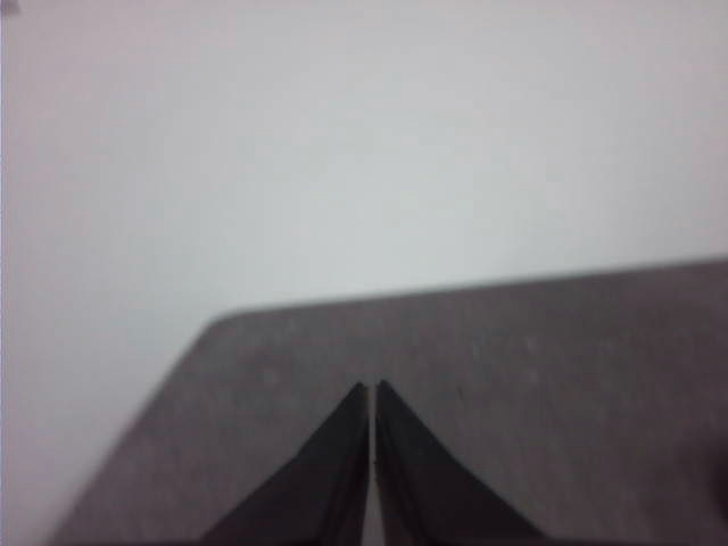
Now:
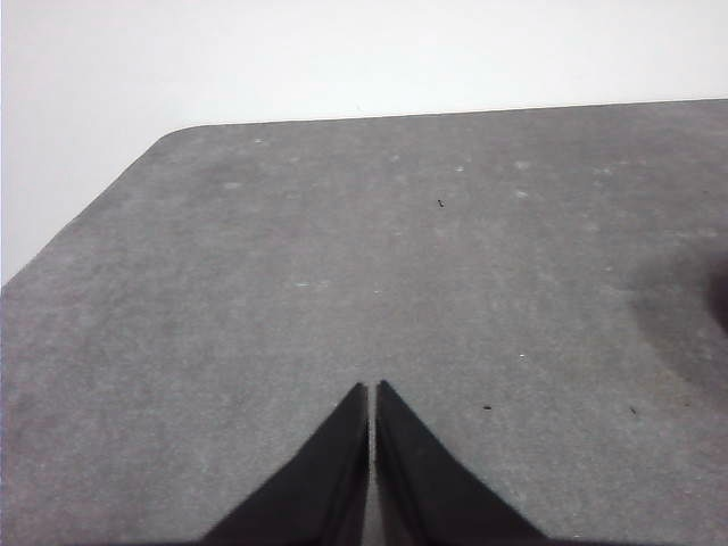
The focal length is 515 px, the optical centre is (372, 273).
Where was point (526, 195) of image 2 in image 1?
[537, 380]
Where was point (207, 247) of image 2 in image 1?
[252, 451]
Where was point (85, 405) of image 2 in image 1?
out of view
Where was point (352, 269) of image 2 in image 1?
hidden
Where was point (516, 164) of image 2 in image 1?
[527, 344]
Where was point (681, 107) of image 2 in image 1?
[675, 271]
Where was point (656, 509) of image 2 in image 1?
out of view
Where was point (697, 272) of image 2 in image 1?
[703, 464]
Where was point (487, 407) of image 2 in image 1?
out of view
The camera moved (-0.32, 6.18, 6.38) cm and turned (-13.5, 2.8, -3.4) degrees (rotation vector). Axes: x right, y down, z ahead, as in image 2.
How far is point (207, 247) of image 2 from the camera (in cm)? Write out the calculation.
Same point in image 1: (252, 451)
Lens distortion: small
Corrected for the turn = (252, 451) rotated by (13.5, -2.8, 3.4) degrees = (225, 317)
Disparity in y = 317 - 247 = 70 px
Pixels from centre = 317 - 273 = 44 px
Depth = (focal length · move down - pixels from centre · move ahead) / disparity = (515 · 6.18 - 44 · 6.38) / 70 = (3182.7 - 280.72) / 70 = 2901.98 / 70 = 41.5 cm
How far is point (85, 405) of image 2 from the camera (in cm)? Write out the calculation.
Same point in image 1: out of view, so can't triangulate
Estimated depth ≈ 28.4 cm
